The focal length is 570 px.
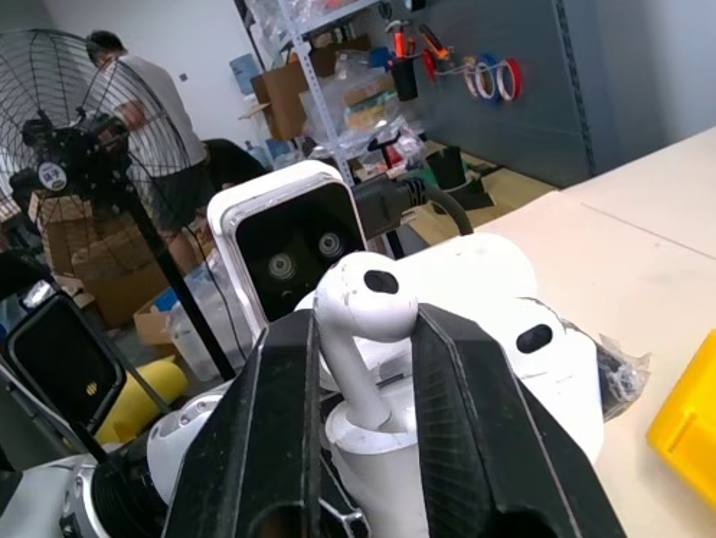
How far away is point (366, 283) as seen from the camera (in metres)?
0.097

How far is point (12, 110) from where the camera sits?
3.502ft

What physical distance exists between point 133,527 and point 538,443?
277mm

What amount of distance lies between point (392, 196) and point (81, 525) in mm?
234

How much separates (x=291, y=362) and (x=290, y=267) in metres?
0.113

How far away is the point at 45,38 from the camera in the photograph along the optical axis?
104.9 cm

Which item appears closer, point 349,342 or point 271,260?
point 349,342

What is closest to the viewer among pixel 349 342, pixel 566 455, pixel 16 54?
pixel 566 455

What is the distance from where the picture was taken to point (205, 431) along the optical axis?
6.5 centimetres

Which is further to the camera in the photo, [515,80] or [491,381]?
[515,80]

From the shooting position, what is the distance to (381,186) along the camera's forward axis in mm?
202

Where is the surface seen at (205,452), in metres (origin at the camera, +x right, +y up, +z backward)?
(-0.017, -0.021, -0.063)

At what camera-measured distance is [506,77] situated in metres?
1.212

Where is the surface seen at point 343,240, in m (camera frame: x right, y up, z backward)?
(-0.005, 0.010, -0.190)

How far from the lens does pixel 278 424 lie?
6.4 centimetres

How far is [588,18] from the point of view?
98.5 centimetres

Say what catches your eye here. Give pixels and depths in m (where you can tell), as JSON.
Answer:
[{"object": "fan", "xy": [59, 144], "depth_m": 1.077}, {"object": "case", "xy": [442, 447]}]

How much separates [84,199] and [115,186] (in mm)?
72
